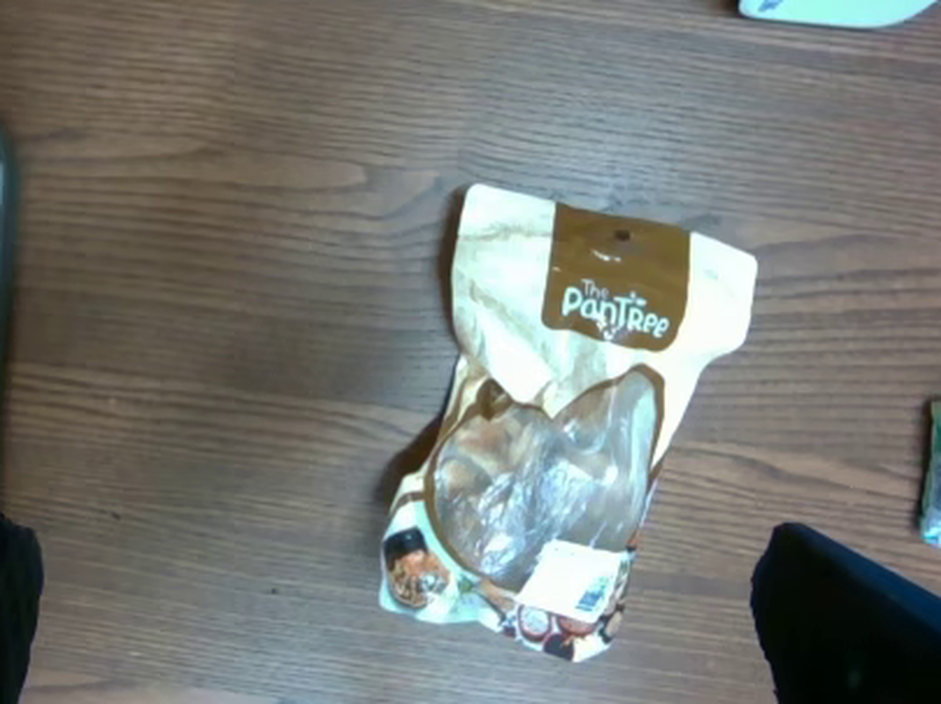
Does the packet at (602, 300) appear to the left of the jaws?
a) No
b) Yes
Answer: a
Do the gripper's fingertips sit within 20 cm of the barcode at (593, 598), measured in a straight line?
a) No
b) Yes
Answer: a
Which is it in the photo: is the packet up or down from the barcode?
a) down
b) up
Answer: b
